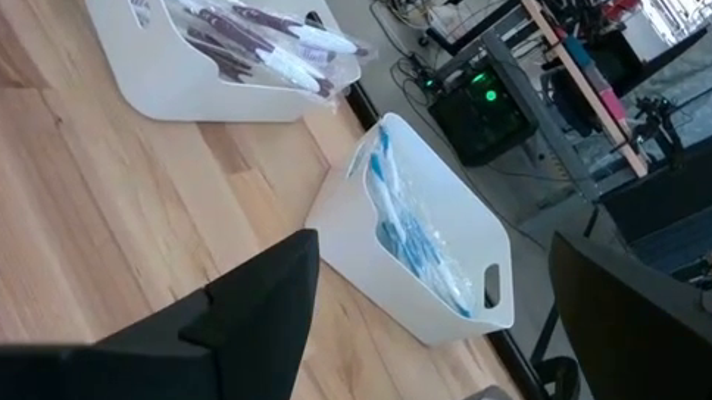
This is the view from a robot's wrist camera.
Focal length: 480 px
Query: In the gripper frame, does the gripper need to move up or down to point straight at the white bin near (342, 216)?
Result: down
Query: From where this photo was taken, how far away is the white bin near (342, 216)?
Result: approximately 389 mm
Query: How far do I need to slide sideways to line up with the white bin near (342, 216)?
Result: 50 mm left
